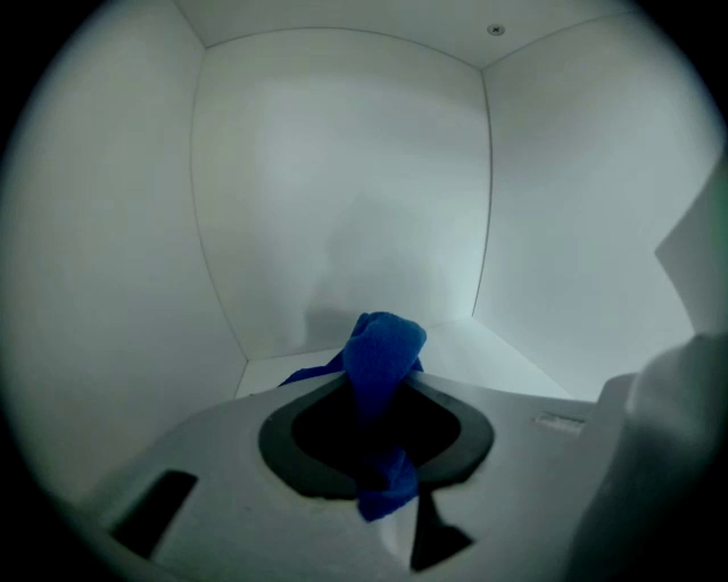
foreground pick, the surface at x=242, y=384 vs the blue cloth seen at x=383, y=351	the blue cloth seen at x=383, y=351
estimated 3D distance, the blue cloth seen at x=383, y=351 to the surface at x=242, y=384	14.3 cm
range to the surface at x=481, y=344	17.5 cm
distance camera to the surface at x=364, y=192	12.4 cm
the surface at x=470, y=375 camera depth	14.6 cm
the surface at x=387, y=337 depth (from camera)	9.7 cm
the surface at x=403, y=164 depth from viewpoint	12.2 cm
